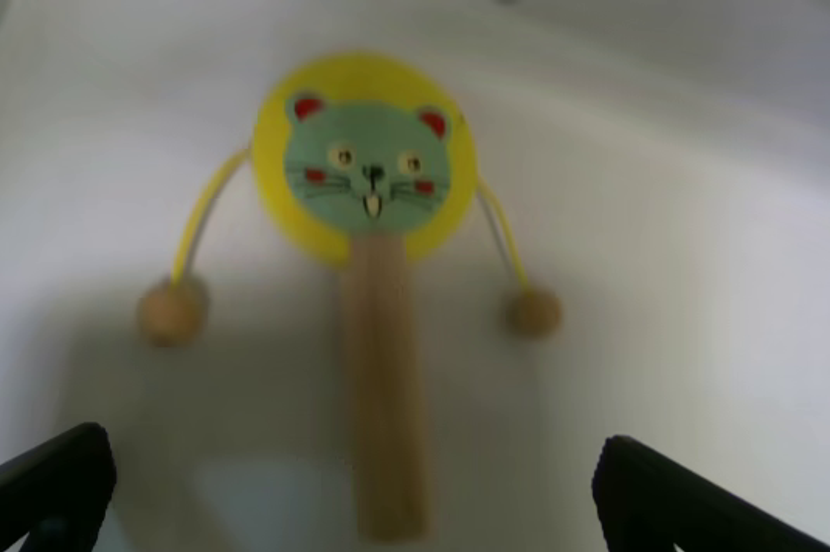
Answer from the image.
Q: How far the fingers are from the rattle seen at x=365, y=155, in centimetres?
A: 6 cm.
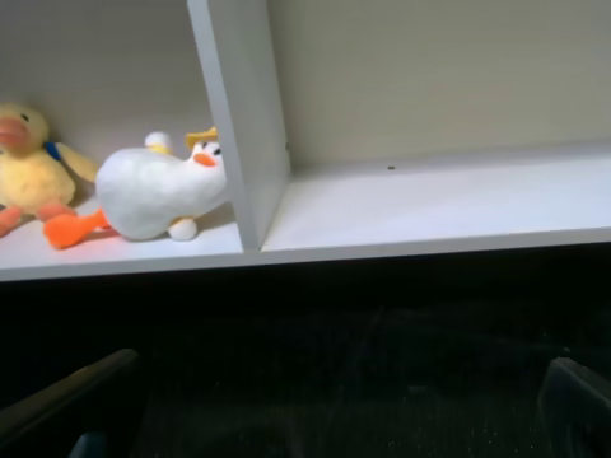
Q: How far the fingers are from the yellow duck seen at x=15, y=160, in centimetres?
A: 45 cm.
